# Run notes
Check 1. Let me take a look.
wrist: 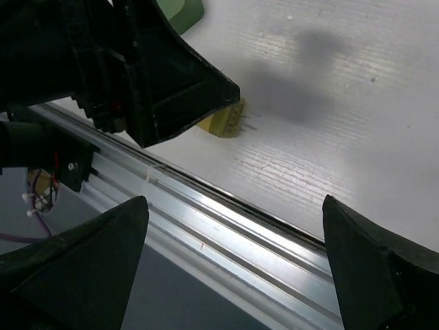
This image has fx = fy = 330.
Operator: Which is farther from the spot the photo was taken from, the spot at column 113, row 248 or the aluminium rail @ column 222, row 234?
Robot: the aluminium rail @ column 222, row 234
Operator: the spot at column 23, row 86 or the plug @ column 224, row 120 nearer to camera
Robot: the spot at column 23, row 86
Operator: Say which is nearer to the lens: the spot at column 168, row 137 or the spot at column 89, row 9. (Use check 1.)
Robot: the spot at column 89, row 9
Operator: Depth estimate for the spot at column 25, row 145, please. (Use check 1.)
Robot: 452 millimetres
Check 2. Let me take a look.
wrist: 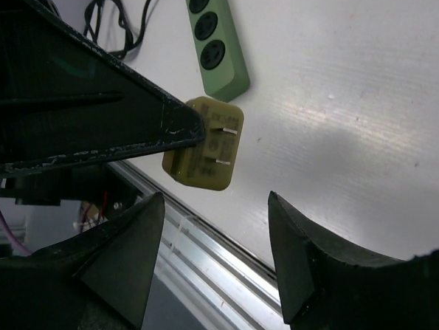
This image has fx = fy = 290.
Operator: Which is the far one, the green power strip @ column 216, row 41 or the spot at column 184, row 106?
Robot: the green power strip @ column 216, row 41
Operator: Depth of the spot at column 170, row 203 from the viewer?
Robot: 387 millimetres
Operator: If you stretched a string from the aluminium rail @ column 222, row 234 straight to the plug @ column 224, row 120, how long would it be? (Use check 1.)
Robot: 115 millimetres
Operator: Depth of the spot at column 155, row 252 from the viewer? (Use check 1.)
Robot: 391 millimetres
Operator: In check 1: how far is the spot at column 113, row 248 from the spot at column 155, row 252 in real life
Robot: 289 millimetres
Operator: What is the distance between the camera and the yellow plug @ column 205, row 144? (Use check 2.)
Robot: 129 millimetres
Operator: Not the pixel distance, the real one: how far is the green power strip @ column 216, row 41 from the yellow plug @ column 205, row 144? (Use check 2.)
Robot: 243 millimetres
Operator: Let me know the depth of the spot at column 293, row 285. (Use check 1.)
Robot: 294 millimetres
